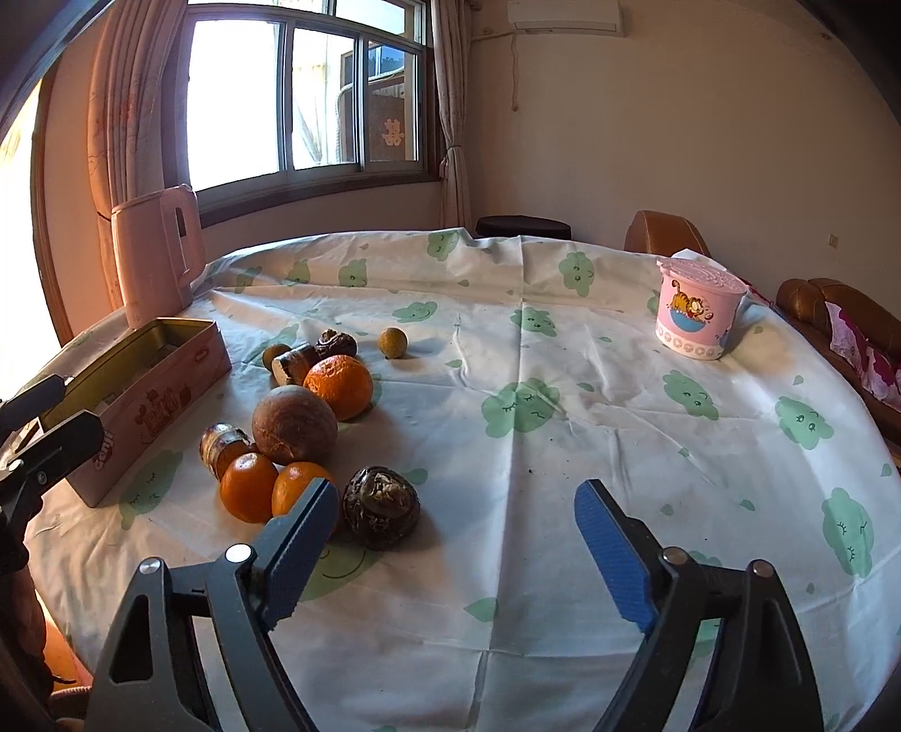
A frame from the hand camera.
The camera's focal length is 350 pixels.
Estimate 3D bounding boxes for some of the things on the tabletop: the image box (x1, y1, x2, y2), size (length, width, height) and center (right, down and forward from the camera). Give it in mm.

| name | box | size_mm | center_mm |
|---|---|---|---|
| dried shiitake mushroom | [342, 466, 421, 551] | [32, 32, 24] | [-33, 66, 144] |

